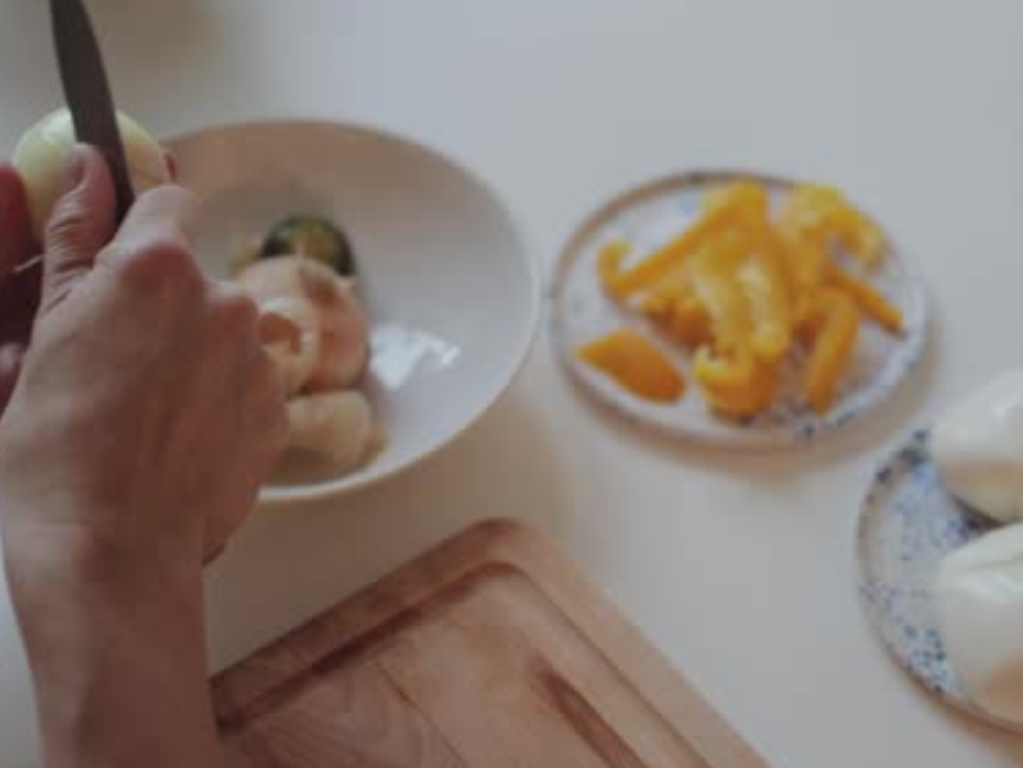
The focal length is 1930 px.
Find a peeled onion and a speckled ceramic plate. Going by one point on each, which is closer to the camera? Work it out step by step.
Peeled onion: at (58, 146), depth ≈ 76.6 cm
Speckled ceramic plate: at (945, 528), depth ≈ 84.7 cm
Comparison: 76.6 < 84.7
Answer: peeled onion
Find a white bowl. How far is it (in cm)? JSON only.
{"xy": [400, 266], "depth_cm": 92.8}
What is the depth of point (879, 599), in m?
0.824
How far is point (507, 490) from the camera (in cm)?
87.6
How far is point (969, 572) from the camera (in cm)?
79.0
